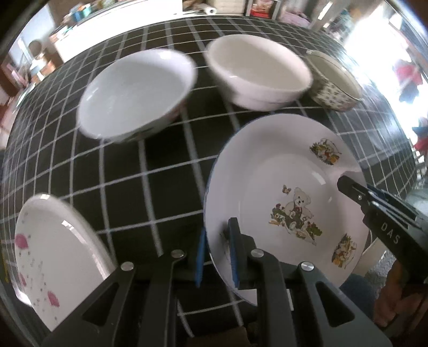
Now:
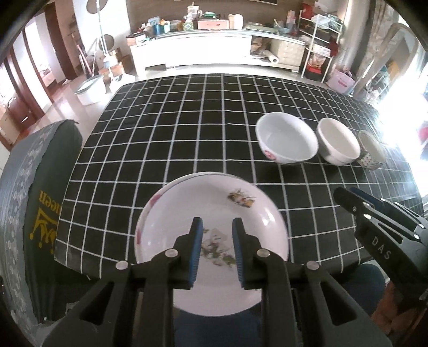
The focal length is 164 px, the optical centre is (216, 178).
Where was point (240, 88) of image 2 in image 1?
[122, 45]
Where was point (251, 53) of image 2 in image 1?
[185, 10]
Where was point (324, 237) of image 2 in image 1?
hidden
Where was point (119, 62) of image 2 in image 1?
[48, 61]
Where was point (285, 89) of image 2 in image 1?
[189, 26]
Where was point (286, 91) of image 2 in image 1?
[189, 28]
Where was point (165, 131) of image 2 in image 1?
[35, 142]
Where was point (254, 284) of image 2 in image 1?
on the gripper
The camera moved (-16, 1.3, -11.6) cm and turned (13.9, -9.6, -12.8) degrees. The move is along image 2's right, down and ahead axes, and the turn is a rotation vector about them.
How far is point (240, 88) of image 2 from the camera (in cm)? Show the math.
Same point in image 1: (122, 45)
Lens distortion: too large to triangulate
Depth by eye ≈ 41.0 cm
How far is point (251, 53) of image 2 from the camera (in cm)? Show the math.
Same point in image 1: (185, 10)
Lens distortion: too large to triangulate
Depth by eye ≈ 130.1 cm
